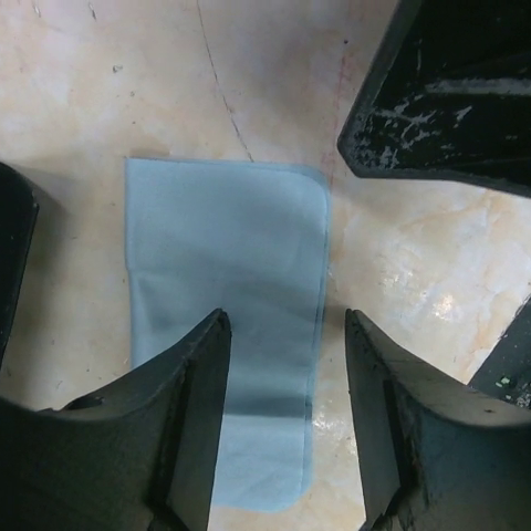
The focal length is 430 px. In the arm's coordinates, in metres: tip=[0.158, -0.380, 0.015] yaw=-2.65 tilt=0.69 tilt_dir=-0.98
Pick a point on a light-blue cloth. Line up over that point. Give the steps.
Light-blue cloth: at (229, 237)
Spot straight below the gripper: (289, 318)
Gap right in the picture ~ -0.020 m
Gap up in the picture ~ 0.029 m
Picture right, in the arm's axes = (cos(yaw), sin(yaw)) = (cos(-2.65), sin(-2.65)) = (-0.882, -0.472)
Picture up, in the arm's axes = (-sin(yaw), cos(yaw)) = (0.472, -0.882)
Move = gap right * picture right + gap up * picture up = -0.020 * (-0.882, -0.472) + 0.029 * (0.472, -0.882) = (0.031, -0.016) m
Goal = tip + move = (0.158, -0.380) + (0.031, -0.016) = (0.189, -0.396) m
Distance to move = sqrt(0.031**2 + (-0.016)**2) = 0.035 m
Lined up before the move (within 0.02 m)? 0.035 >= 0.02, so no
